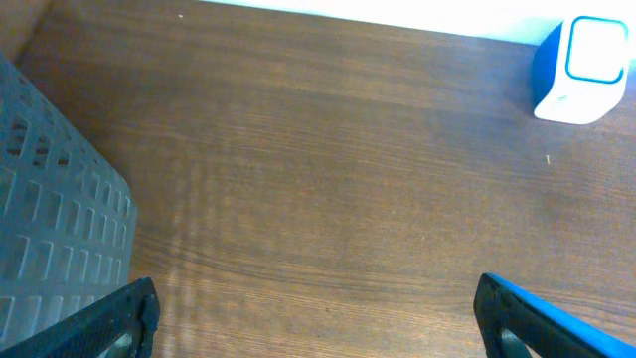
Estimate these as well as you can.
Q: Robot, how far are your fingertips from the grey crate located at 67,204? A rough figure will do.
A: approximately 27 cm
